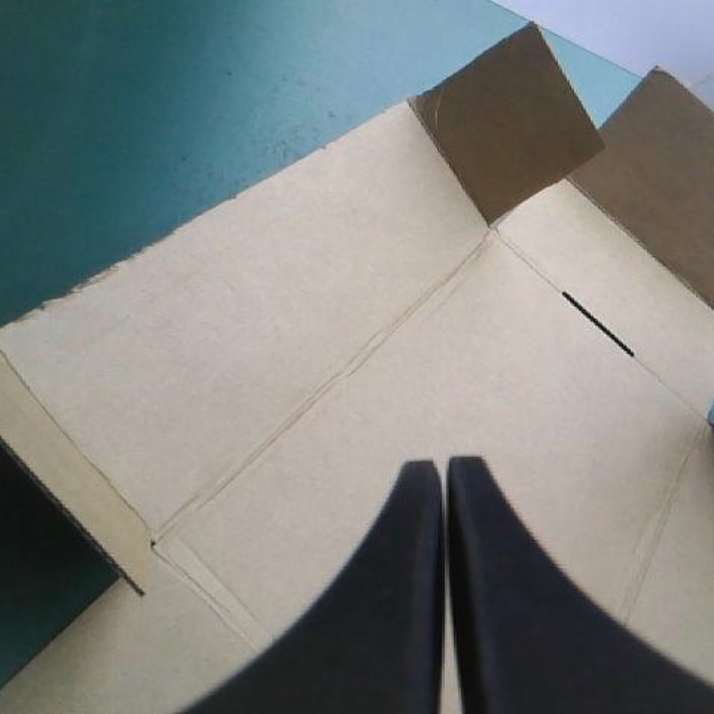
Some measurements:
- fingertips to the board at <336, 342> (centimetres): 25.5
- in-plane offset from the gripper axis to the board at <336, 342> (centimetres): left by 4.9 and down by 6.9
